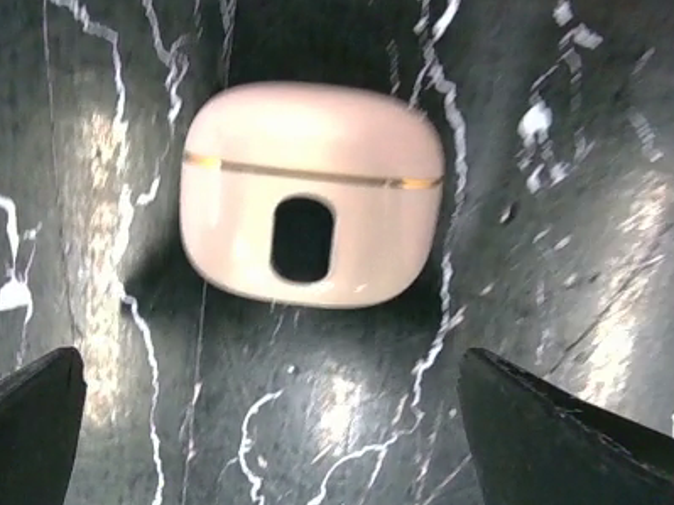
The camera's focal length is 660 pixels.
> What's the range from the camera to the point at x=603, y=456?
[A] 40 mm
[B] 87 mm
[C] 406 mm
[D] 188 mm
[B]
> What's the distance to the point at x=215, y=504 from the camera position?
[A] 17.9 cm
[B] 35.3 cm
[A]
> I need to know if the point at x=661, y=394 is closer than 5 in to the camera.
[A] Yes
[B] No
[B]
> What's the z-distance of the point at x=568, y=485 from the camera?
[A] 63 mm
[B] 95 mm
[B]
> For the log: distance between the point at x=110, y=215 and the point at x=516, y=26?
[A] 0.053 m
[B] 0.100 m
[B]
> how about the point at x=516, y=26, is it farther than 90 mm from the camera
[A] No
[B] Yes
[B]
